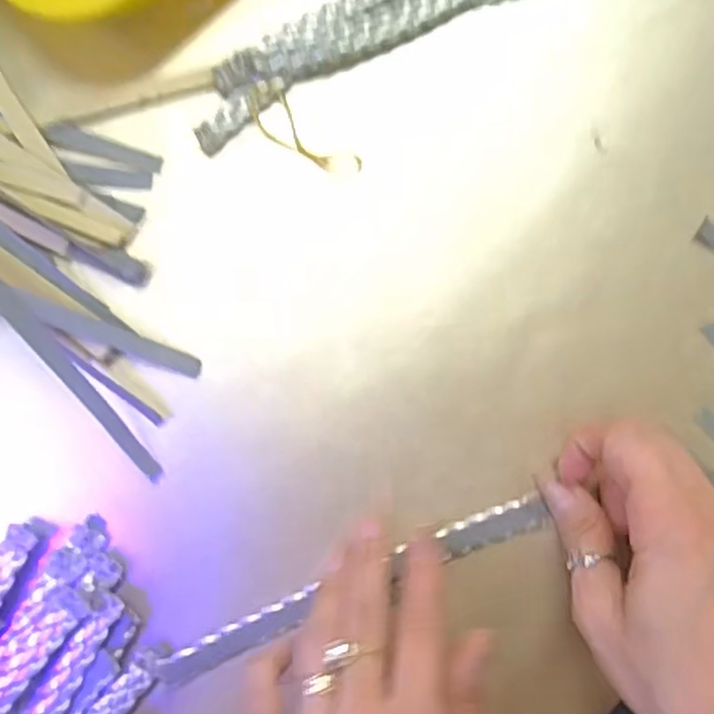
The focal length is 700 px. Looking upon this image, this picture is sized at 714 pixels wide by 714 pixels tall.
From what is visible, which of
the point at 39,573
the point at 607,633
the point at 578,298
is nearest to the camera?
the point at 607,633

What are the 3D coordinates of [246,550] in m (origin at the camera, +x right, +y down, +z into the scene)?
(-0.047, 0.082, 0.296)

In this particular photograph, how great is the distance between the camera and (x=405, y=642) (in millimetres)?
257

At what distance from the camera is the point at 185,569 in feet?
0.97

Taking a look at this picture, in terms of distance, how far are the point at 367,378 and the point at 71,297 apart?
129mm

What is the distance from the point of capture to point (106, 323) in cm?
29.3

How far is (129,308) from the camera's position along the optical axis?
0.30 metres

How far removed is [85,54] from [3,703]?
0.882ft

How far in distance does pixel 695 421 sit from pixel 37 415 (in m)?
0.28

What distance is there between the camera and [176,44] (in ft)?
1.03

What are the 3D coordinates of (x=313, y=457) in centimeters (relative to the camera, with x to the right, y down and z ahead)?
(-1.9, 4.3, 30.3)

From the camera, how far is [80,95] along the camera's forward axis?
0.30 metres

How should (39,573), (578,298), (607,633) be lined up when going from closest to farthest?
(607,633)
(39,573)
(578,298)

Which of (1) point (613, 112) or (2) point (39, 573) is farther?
(1) point (613, 112)

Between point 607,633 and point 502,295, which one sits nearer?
point 607,633

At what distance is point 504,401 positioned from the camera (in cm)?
30.7

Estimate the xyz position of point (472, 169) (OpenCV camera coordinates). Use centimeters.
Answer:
(5.2, -8.4, 31.2)

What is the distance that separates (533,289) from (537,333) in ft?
0.06

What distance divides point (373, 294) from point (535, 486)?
0.357 feet

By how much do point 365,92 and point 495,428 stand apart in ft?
0.53

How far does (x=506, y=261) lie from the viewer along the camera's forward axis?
0.31 m

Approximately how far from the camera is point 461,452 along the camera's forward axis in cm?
30.5

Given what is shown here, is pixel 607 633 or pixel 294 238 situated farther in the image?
pixel 294 238
